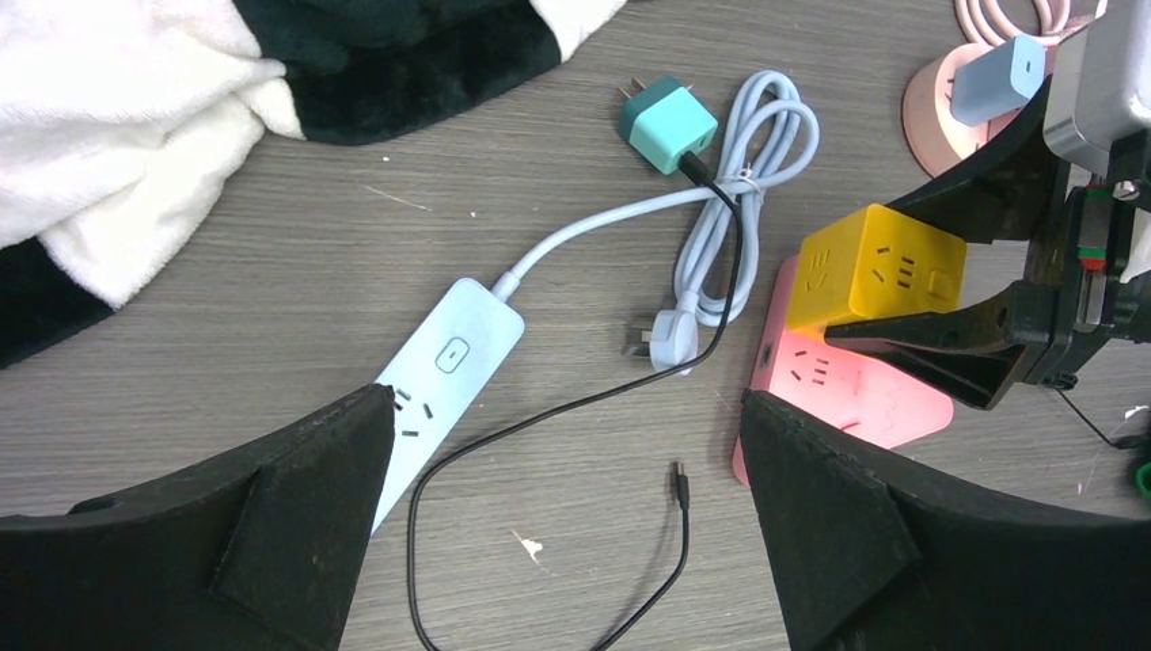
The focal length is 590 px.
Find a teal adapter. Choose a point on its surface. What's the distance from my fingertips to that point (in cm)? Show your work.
Where the fingertips would meet: pixel (565, 399), depth ~ 14.9 cm
Teal adapter: pixel (669, 125), depth ~ 33.7 cm
Forward = object depth - fingertip depth = 33.7 - 14.9 = 18.8 cm
Right of the fingertips ~ 5.7 cm
Down from the fingertips ~ -13.5 cm
Straight-line distance = sqrt(forward**2 + right**2 + down**2) = sqrt(18.8**2 + 5.7**2 + (-13.5)**2) = 23.8 cm
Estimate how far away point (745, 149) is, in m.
0.387
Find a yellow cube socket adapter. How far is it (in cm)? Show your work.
Position in the image: (881, 261)
Opposite edges: (861, 210), (882, 316)
Size in pixels = sqrt((882 - 861)**2 + (316 - 210)**2) = 108 px
Real size ~ 5.4 cm
Distance from the camera = focal length * real size / size in pixels = 590 * 5.4 / 108 = 29.5 cm
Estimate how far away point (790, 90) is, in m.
0.387
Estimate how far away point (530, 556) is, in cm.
32.2
